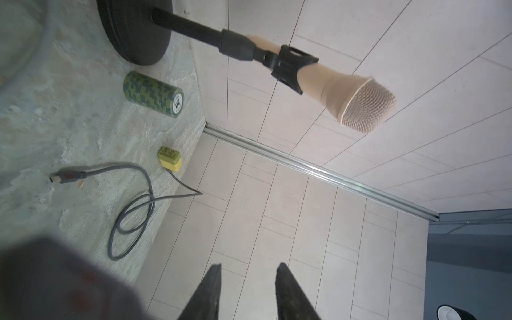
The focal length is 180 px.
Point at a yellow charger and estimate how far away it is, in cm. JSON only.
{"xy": [169, 157], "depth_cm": 36.8}
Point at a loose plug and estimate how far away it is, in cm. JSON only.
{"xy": [64, 176], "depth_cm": 19.0}
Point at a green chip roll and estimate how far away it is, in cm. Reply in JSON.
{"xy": [153, 94], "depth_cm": 23.0}
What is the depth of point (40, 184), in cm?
17.2
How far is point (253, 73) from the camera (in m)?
0.41
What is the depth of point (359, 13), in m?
0.26
